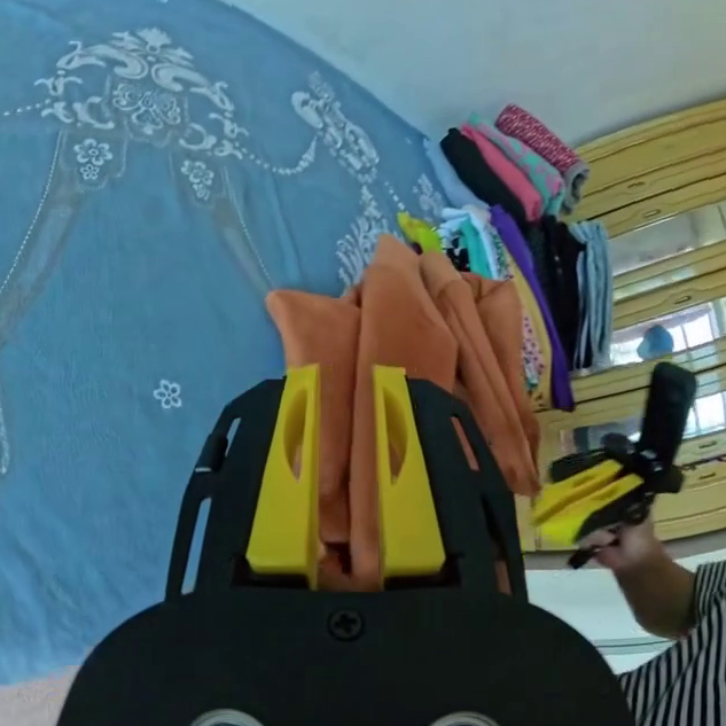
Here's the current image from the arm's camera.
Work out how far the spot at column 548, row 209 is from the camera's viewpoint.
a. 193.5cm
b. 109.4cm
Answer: b
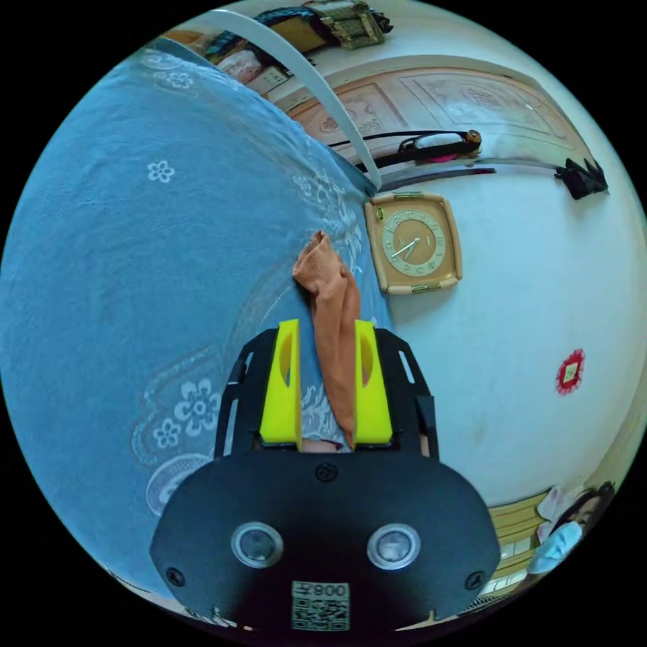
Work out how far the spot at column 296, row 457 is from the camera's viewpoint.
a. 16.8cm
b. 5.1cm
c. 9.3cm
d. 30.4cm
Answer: b
